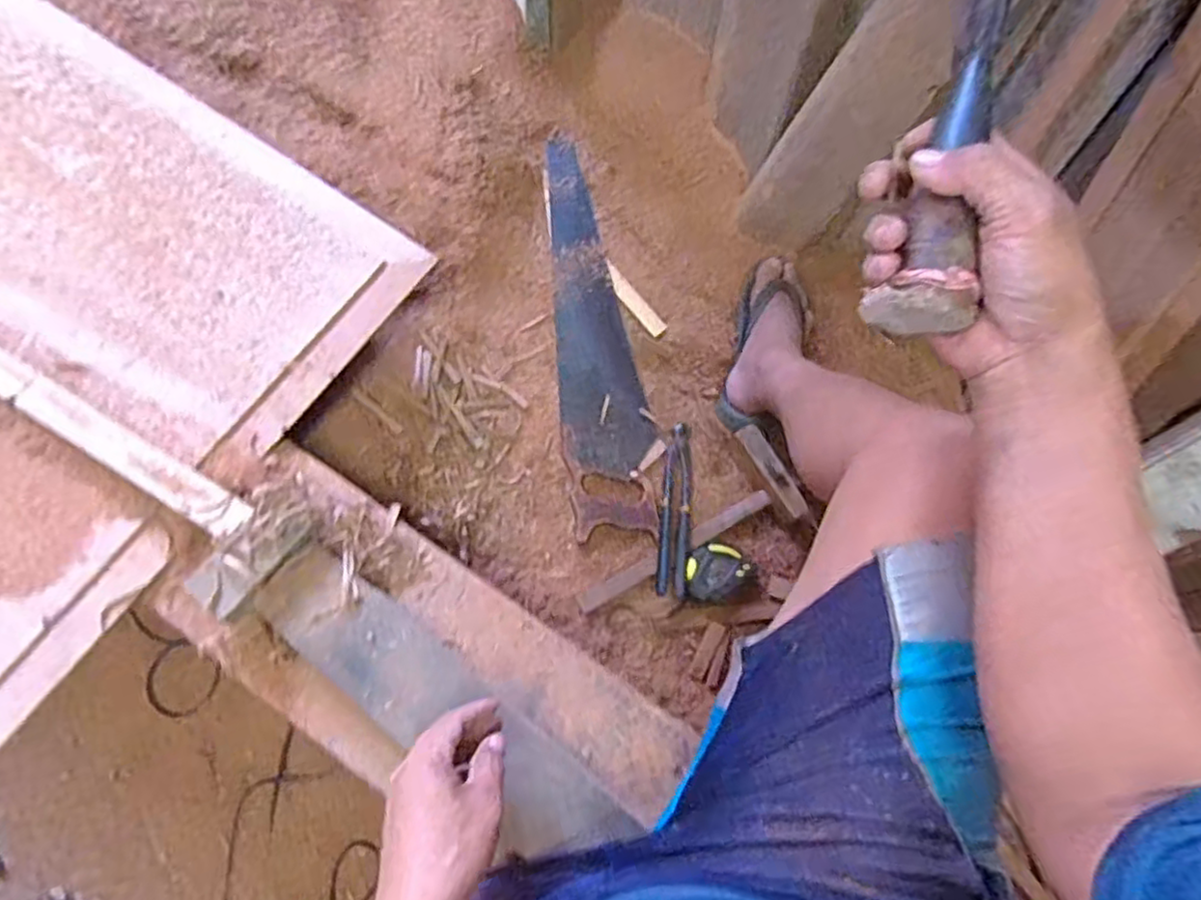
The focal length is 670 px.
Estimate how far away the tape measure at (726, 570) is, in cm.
83.3
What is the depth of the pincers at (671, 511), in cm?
84.6
